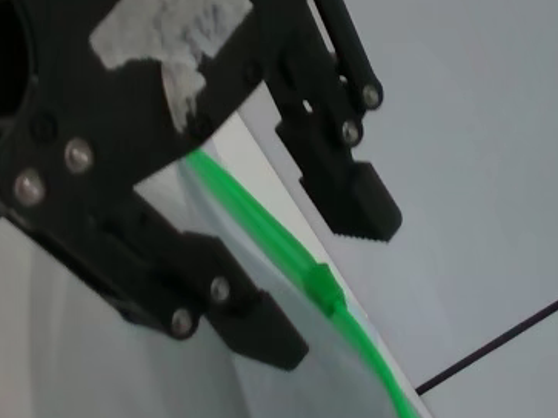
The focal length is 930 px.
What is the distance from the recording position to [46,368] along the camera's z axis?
31.4 cm

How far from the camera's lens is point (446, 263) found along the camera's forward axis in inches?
18.04

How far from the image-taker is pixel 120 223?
0.154 m

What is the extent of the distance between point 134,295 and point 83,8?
4.9 centimetres

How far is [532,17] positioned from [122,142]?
12.18 inches

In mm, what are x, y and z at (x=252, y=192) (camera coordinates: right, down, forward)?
(-13, -8, 474)

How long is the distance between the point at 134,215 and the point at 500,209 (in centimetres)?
31.1

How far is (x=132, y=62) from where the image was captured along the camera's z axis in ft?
0.490

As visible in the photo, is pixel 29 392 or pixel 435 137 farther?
pixel 435 137

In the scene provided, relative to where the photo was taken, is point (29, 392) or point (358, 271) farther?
point (358, 271)

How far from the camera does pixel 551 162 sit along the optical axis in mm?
424

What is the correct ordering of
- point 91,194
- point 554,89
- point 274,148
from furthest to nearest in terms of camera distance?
point 274,148, point 554,89, point 91,194

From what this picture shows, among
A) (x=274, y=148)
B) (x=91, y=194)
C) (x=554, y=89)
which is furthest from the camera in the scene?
(x=274, y=148)

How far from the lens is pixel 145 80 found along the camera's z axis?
0.498 feet

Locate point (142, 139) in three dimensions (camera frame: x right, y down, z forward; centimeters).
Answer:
(-2.3, -1.2, 15.4)

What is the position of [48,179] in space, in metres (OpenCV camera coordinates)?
(-0.035, -0.005, 0.143)

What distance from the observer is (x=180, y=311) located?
0.548ft

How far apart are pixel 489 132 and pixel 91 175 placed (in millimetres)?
317

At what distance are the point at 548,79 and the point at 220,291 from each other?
28.8cm

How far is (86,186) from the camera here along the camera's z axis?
0.485 ft

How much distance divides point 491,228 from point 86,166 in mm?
324

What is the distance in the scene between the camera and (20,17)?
13.4 centimetres

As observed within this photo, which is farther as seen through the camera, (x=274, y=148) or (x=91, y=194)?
(x=274, y=148)
